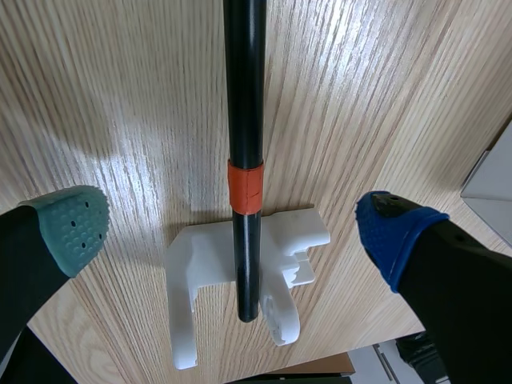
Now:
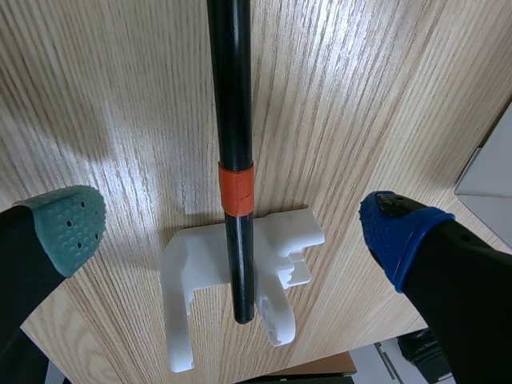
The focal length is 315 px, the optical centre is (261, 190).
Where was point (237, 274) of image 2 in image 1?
[242, 273]
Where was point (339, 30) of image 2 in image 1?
[352, 29]
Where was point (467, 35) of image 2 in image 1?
[480, 37]
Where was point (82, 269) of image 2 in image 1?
[86, 266]
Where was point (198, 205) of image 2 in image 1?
[204, 202]
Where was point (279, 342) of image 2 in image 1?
[283, 342]
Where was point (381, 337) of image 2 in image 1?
[380, 338]
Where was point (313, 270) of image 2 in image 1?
[316, 270]
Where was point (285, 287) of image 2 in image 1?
[289, 286]
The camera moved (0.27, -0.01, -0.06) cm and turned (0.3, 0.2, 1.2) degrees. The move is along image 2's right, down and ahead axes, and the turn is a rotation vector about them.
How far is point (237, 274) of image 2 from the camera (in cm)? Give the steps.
In image 1: (242, 273)
Lens distortion: small
Corrected for the turn = (242, 273) rotated by (-0.3, -0.2, -1.2) degrees = (243, 275)
Shift in x = 243 - 237 = 6 px, too small to triangulate
Estimated depth ≈ 14.4 cm
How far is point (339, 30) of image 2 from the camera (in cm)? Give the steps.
In image 1: (352, 29)
Lens distortion: small
Corrected for the turn = (352, 29) rotated by (-0.3, -0.2, -1.2) degrees = (347, 29)
Shift in x = 347 - 339 = 8 px, too small to triangulate
Estimated depth ≈ 11.2 cm
